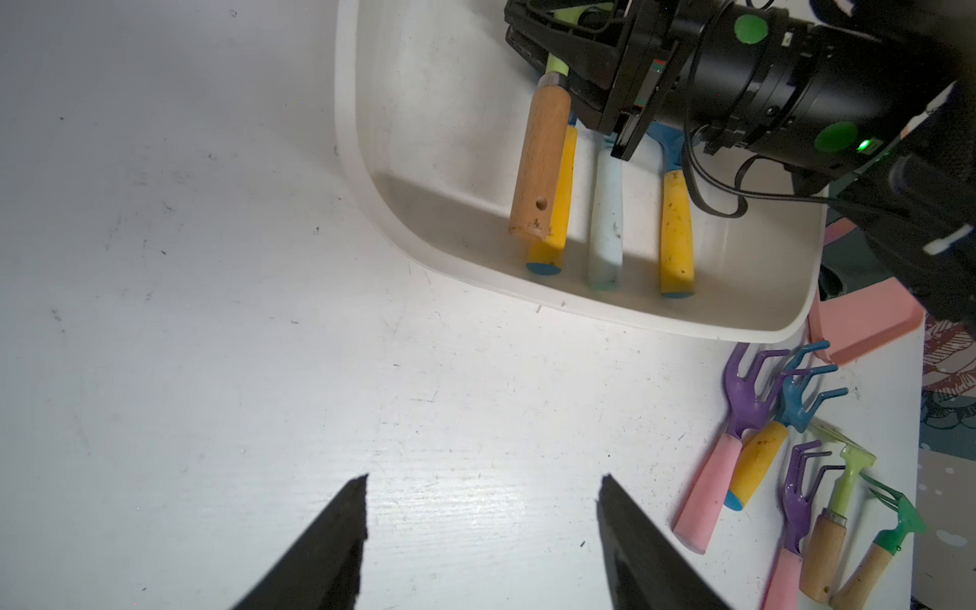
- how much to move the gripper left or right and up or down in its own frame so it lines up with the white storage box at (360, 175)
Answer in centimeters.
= left by 4.9 / up by 6.7
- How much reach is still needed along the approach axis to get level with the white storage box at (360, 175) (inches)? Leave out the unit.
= 3.2
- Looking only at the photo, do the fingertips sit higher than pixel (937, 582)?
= yes
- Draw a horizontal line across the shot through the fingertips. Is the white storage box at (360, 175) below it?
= no
